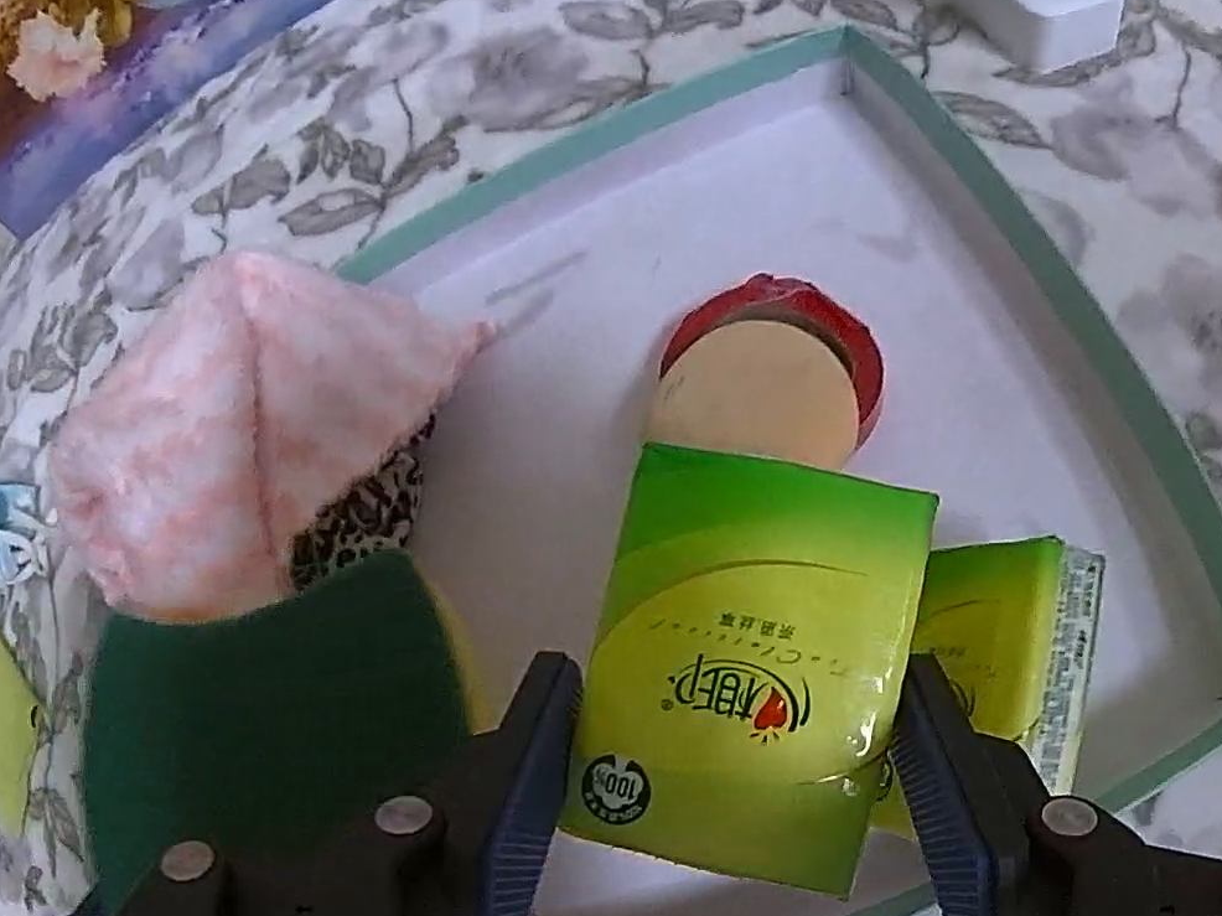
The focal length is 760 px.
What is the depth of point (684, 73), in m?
0.259
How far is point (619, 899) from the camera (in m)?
0.172
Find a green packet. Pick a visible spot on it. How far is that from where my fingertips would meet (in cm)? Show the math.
Where the fingertips would meet: pixel (731, 678), depth ≈ 12.9 cm
Green packet: pixel (762, 589), depth ≈ 10.7 cm
Forward = object depth − fingertip depth = 10.7 − 12.9 = -2.2 cm
Right of the fingertips ≈ 0.4 cm
Down from the fingertips ≈ -1.9 cm
Total distance = √(forward² + right² + down²) = √((-2.2)² + 0.4² + (-1.9)²) = 2.9 cm
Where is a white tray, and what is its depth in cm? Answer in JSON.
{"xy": [811, 158], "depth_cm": 23.2}
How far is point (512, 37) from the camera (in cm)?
28.8
